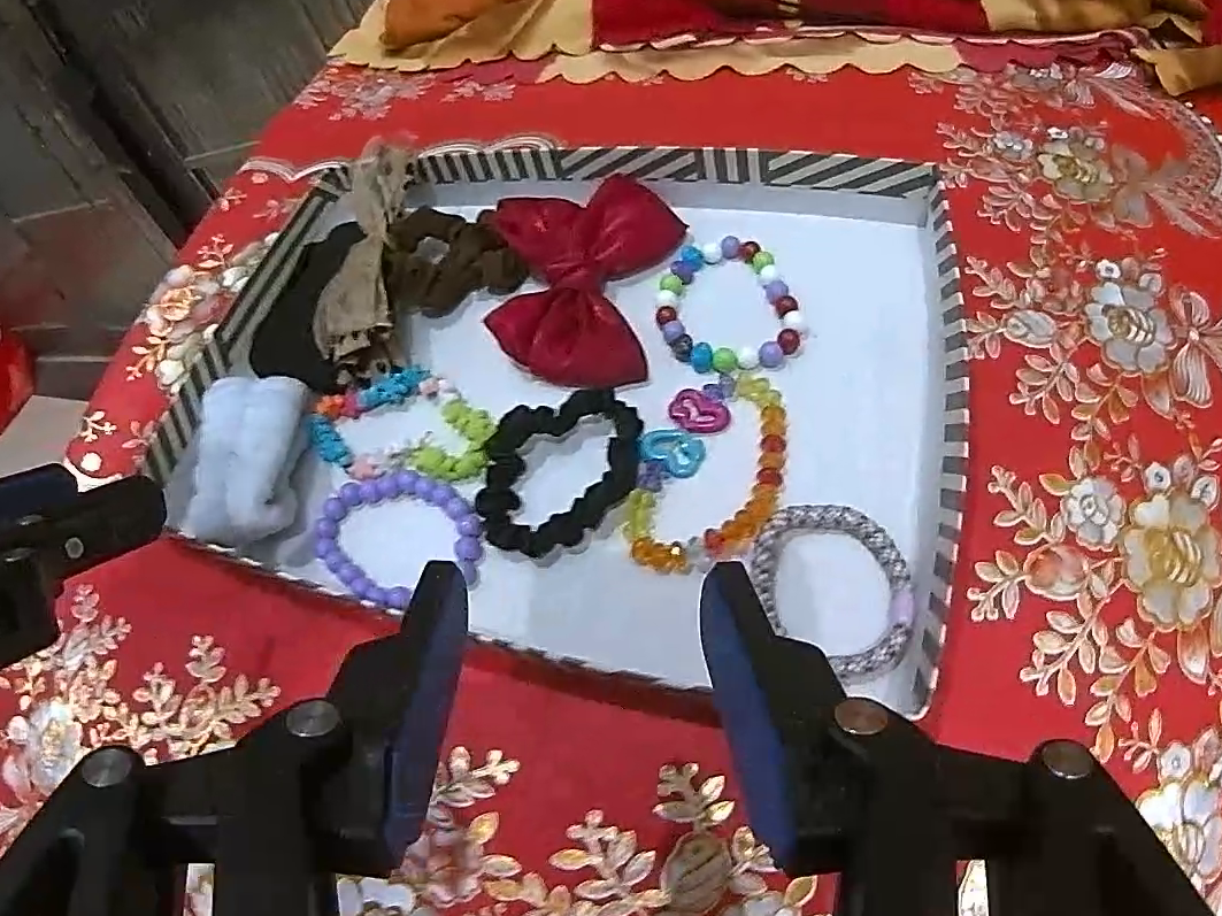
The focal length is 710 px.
how wide would u say the black scrunchie @ column 523, row 424 is
(A) 62 mm
(B) 102 mm
(C) 38 mm
(D) 23 mm
(A)
How far is the black scrunchie @ column 523, row 424 from me, looking through this camera?
(A) 267 mm
(B) 137 mm
(A)
Guess how far the red bow @ column 568, row 331 is from the lens.
(A) 187 mm
(B) 293 mm
(B)
